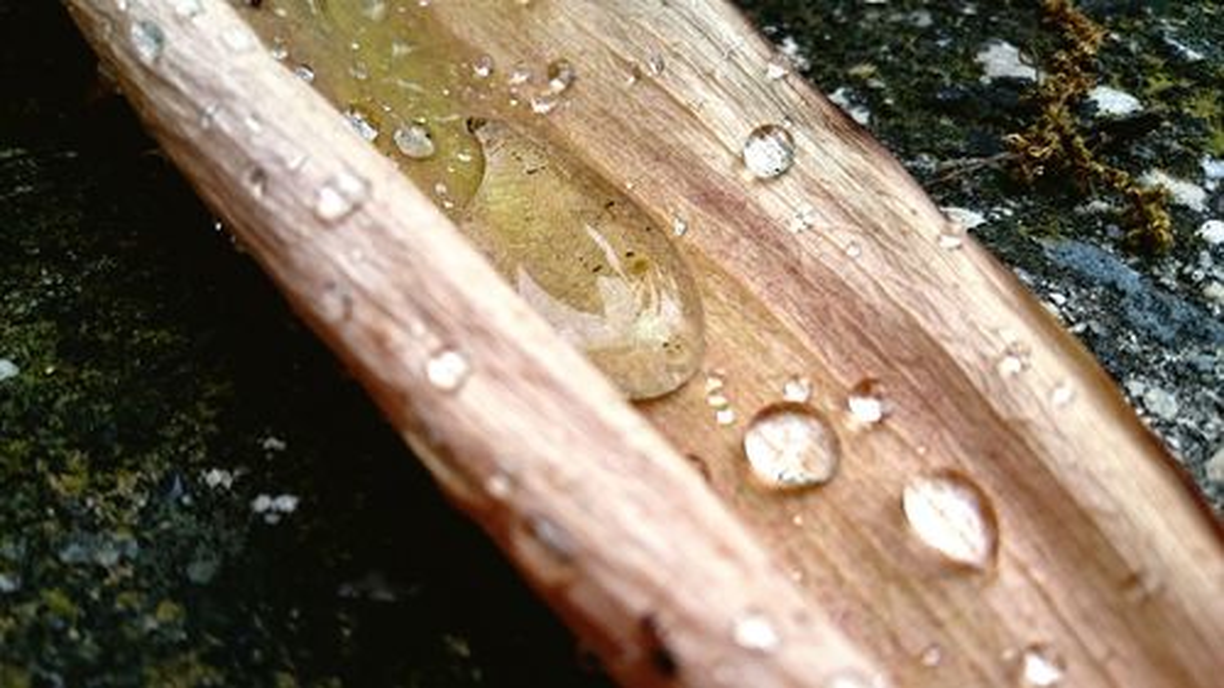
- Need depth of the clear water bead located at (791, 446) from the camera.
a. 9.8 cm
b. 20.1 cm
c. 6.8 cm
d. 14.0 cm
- a
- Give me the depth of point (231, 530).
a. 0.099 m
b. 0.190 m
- a
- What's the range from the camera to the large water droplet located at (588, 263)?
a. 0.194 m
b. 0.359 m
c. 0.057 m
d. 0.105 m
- d
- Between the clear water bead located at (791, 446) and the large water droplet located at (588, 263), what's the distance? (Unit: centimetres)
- 1.5 cm
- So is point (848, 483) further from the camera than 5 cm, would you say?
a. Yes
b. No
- a
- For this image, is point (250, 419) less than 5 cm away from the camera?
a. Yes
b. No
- b
